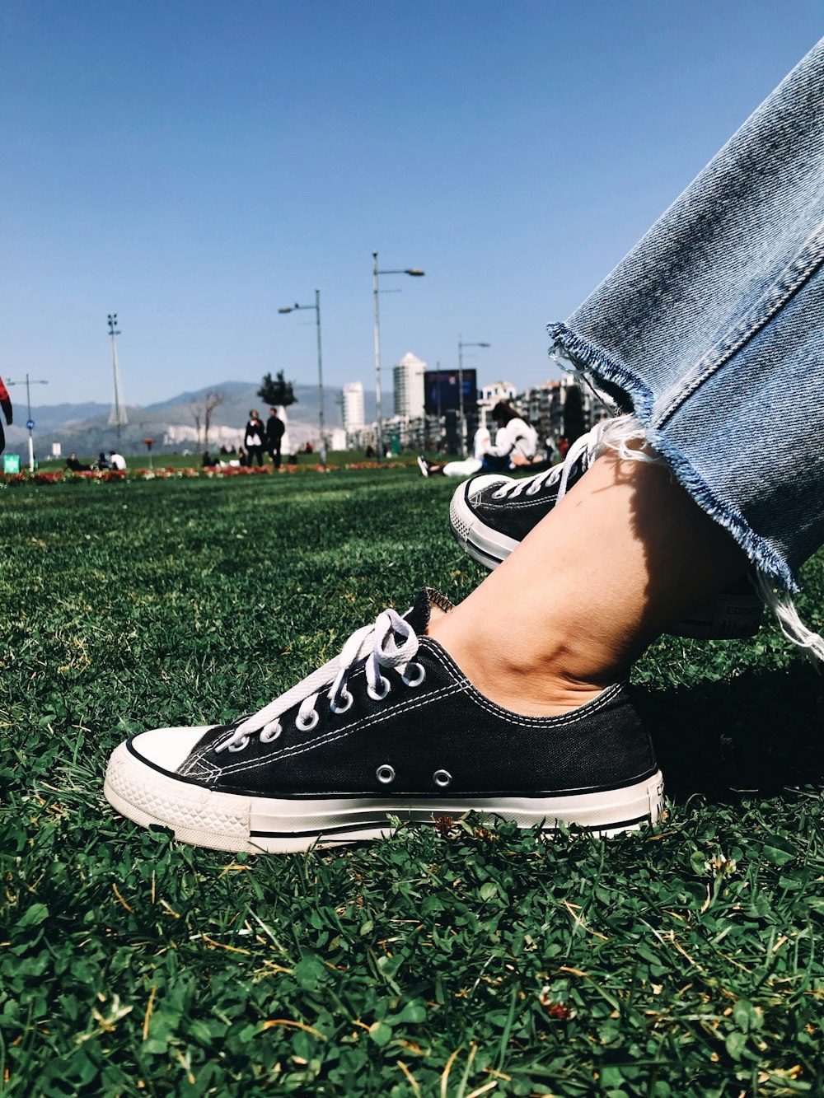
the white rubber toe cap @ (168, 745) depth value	0.544m
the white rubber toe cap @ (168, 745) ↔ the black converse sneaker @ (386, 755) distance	0.116m
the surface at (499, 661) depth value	0.509m
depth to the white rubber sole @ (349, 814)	0.519m
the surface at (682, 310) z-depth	0.474m
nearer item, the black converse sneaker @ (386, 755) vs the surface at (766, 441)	The surface at (766, 441)
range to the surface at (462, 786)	0.514m
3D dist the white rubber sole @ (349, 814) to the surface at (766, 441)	0.261m
